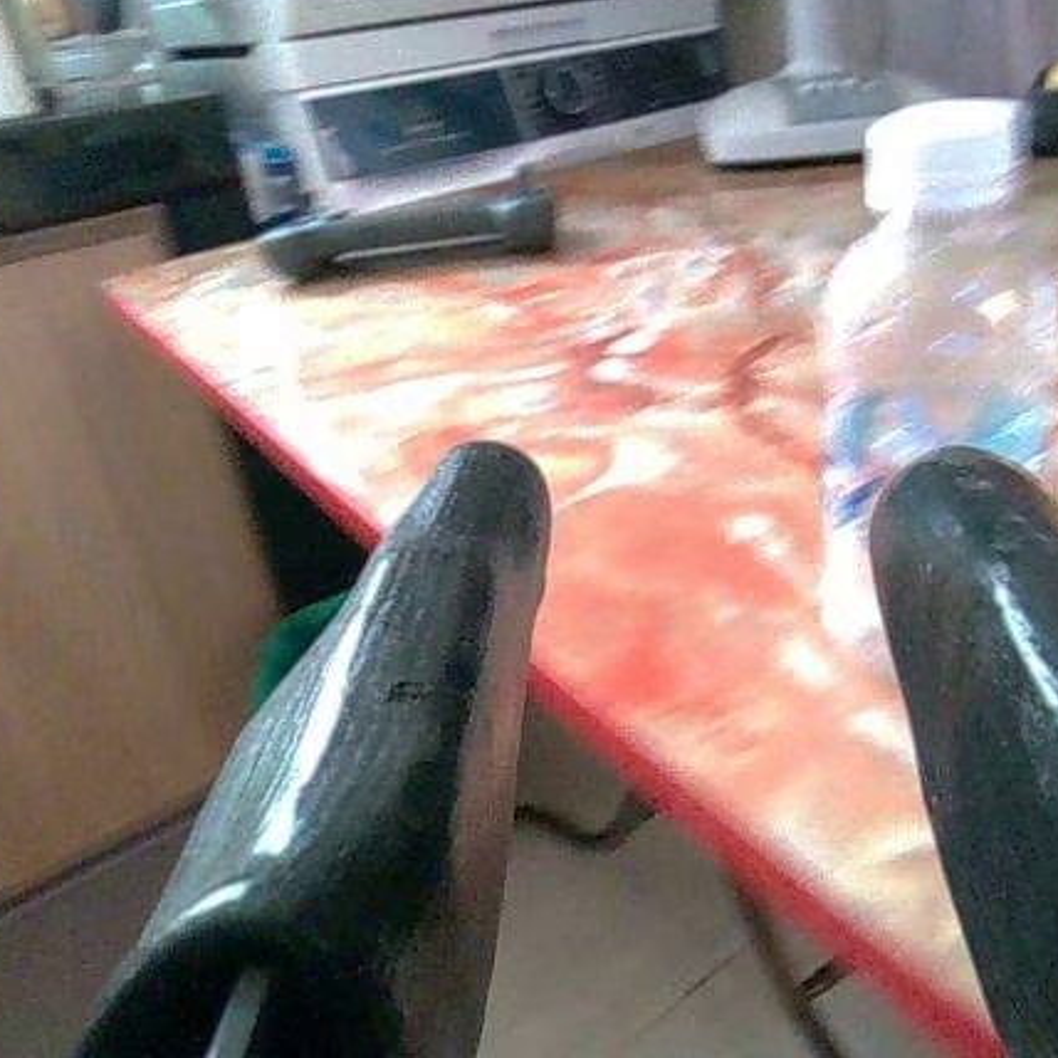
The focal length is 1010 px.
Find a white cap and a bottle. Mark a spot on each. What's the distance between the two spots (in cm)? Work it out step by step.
White cap: pixel (940, 156), depth ≈ 20.6 cm
Bottle: pixel (940, 305), depth ≈ 21.3 cm
Gap across the image ≈ 2.9 cm
Depth gap = 21.3 − 20.6 = 0.7 cm
Distance = √(gap across the image² + depth gap²) = √(2.9² + 0.7²) = 3.0 cm
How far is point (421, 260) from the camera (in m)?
0.702
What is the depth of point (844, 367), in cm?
23.2
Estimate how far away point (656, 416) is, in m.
0.423
